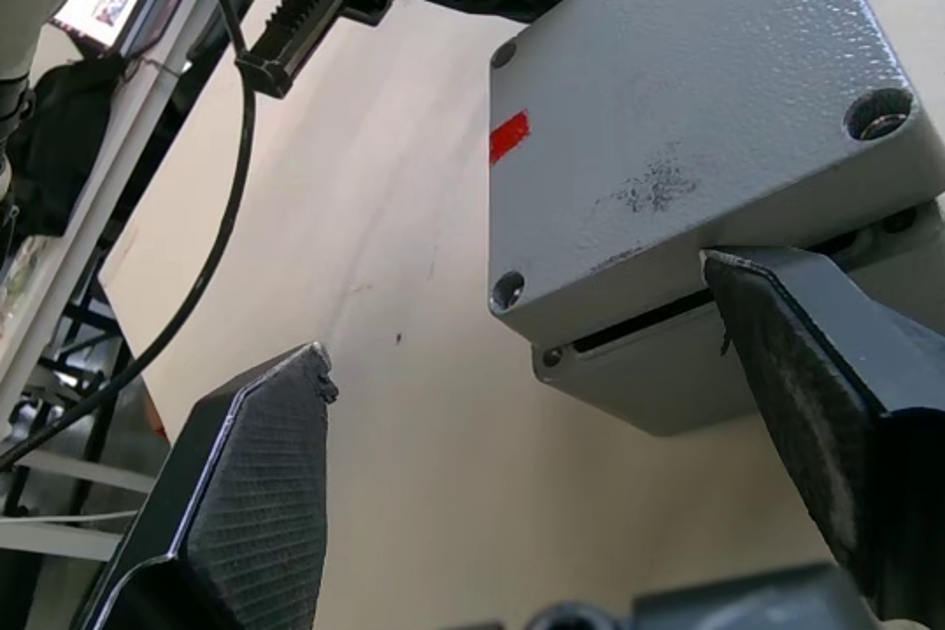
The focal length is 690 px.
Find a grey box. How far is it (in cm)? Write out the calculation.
Location: (693, 106)
Endpoints: (491, 172), (875, 22)
Size in the image = sqrt((875 - 491)^2 + (172 - 22)^2) = 412 px
Actual size ≈ 6.8 cm
Distance = focal length * actual size / size in the image = 690 * 6.8 / 412 = 11.4 cm
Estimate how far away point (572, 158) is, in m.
0.122
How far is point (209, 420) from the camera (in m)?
0.079
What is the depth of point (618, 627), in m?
0.050
